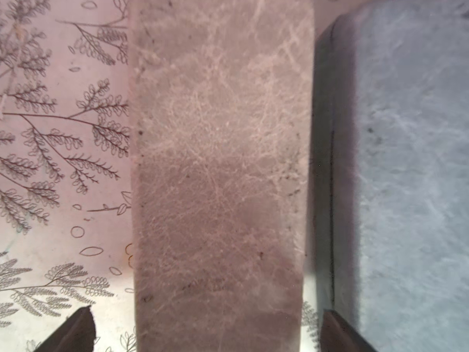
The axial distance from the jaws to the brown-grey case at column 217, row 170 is 2 centimetres.
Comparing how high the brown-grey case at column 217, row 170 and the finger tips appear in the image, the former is higher.
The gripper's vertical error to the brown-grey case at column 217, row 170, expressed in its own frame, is 4 centimetres up.
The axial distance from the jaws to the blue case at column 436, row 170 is 2 centimetres.
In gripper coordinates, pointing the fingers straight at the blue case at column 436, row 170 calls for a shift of 8 centimetres to the right and 4 centimetres up.
